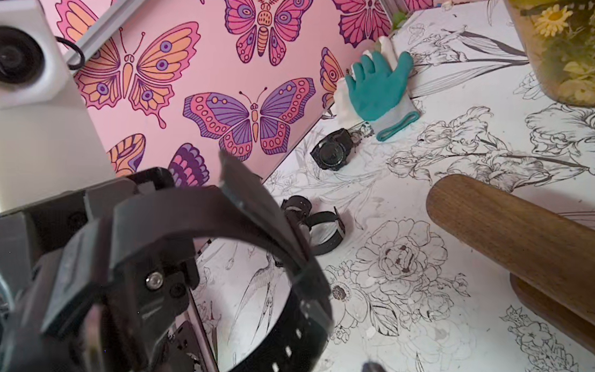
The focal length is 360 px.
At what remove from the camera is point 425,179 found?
1.598 ft

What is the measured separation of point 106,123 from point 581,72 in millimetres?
688

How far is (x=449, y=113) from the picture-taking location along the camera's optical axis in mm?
536

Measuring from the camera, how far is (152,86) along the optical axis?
2.180ft

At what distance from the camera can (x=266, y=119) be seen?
79.2 cm

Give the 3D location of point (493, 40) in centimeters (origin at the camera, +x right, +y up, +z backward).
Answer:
(29.4, 20.7, -57.8)

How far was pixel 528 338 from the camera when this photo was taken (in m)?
0.317

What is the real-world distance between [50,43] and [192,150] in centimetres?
61.8

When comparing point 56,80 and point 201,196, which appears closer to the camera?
point 201,196

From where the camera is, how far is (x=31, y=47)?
0.127 metres

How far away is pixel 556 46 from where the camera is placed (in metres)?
0.382

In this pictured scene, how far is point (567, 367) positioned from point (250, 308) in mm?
365

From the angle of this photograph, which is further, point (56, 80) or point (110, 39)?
point (110, 39)

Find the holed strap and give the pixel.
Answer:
(295,338)

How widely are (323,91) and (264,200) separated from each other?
0.780 metres

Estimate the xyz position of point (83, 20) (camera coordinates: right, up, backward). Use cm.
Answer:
(-36.8, 26.6, -58.6)

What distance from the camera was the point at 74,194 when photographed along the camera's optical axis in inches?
5.73

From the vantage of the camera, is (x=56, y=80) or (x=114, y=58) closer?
(x=56, y=80)
